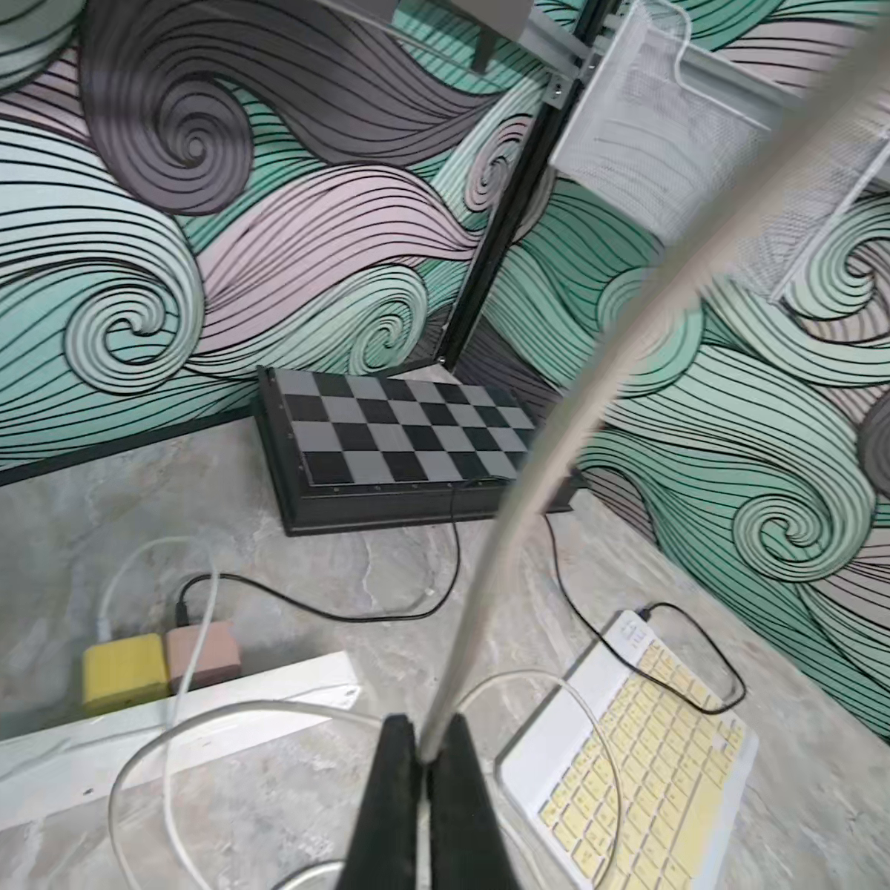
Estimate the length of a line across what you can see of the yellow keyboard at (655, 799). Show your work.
Actual span ≈ 17.2 cm
Opposite edges: (525, 732), (727, 837)
Span in pixels = √((727 − 525)² + (837 − 732)²) = 228 px
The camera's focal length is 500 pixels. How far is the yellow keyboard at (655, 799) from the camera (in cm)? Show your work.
Distance from the camera = focal length × actual span ÷ span in pixels = 500 × 17.2 ÷ 228 = 37.7 cm
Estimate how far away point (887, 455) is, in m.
0.521
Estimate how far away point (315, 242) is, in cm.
49.7
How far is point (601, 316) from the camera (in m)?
0.659
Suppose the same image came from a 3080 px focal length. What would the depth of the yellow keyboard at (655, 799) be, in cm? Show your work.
Distance from the camera = focal length × actual span ÷ span in pixels = 3080 × 17.2 ÷ 228 = 232.4 cm
